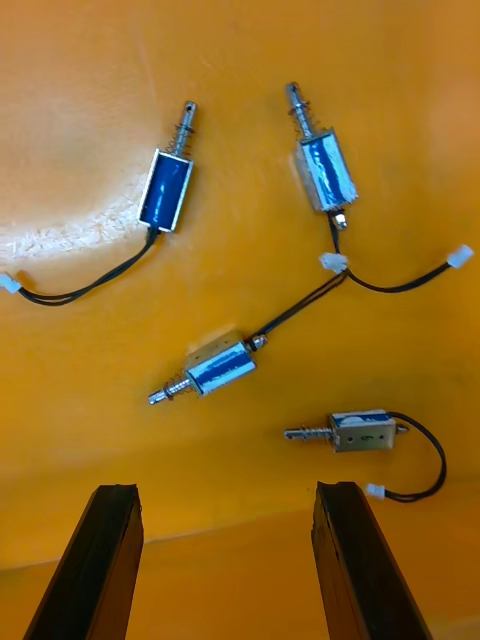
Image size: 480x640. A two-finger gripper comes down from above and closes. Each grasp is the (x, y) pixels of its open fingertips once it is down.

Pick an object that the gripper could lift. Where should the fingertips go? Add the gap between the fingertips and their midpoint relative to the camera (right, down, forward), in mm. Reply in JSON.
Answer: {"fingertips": [[114, 189], [197, 240]], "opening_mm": 40, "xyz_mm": [-32, -40, 168]}

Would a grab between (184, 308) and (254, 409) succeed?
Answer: Yes

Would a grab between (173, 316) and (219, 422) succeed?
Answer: Yes

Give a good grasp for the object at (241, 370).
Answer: [[185, 331], [225, 401]]

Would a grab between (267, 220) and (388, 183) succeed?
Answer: Yes

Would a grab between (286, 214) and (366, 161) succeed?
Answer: Yes

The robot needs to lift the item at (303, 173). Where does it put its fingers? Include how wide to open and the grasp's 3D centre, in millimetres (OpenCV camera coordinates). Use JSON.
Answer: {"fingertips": [[275, 183], [359, 148]], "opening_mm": 39, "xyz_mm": [37, -62, 167]}

